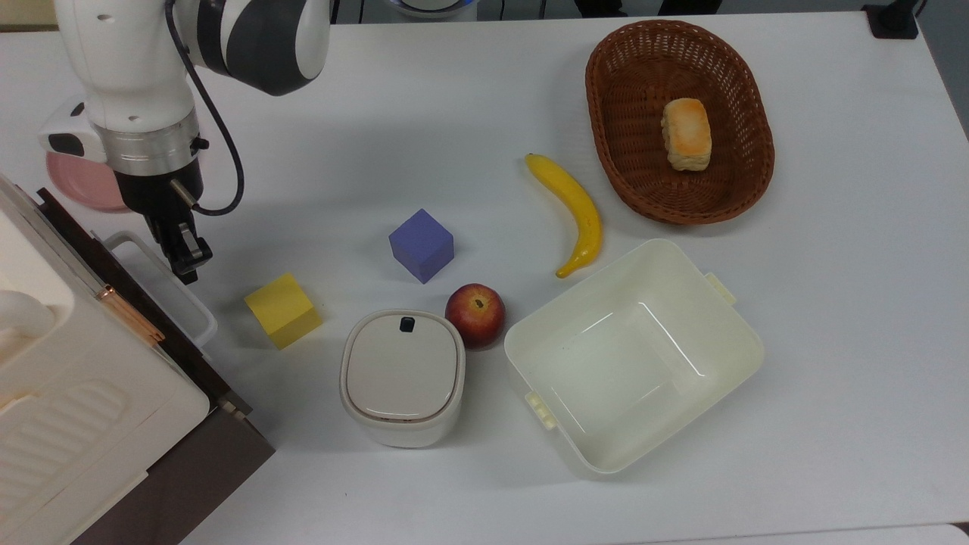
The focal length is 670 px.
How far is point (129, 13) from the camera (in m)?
0.492
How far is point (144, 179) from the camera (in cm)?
60.8
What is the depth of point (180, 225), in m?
0.656
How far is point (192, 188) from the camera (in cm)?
64.0
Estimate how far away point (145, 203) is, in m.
0.623
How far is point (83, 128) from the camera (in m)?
0.568
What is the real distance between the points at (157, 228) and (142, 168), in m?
0.093
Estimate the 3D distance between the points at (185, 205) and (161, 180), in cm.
3.9
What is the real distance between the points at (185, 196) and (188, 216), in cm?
2.5
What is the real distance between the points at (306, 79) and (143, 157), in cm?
15.4
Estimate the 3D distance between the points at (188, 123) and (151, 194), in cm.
8.0
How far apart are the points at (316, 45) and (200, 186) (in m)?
0.189
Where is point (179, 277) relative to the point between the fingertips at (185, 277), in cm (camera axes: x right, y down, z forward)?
0.0, 0.0, -1.7
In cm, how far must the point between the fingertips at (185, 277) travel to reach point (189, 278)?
1.7
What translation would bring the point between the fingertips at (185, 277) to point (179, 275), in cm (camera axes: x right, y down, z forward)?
0.0, -0.2, -1.8
